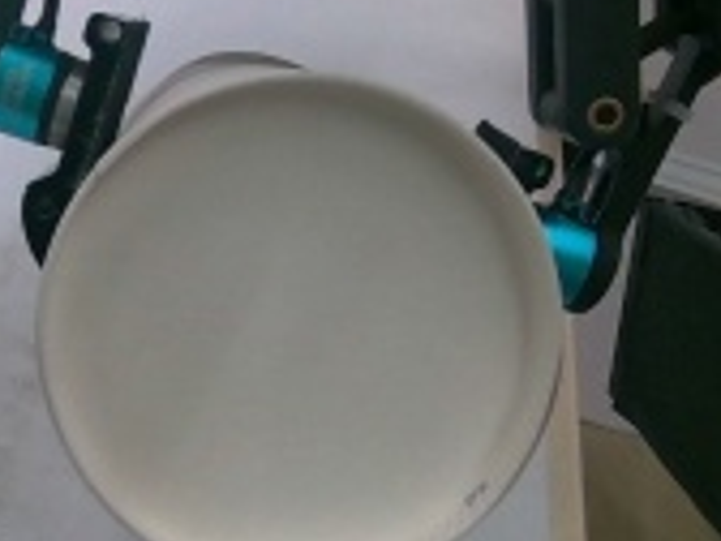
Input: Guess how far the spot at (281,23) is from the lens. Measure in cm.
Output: It's roughly 37cm from the lens.
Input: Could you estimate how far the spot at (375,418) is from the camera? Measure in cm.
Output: Estimated at 10cm.
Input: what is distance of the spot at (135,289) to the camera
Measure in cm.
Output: 9cm from the camera.
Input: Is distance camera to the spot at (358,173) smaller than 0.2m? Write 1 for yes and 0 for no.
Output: 1
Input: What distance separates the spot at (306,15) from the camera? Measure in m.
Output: Roughly 0.37m from the viewpoint.
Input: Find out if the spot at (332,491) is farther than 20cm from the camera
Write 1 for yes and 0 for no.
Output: 0
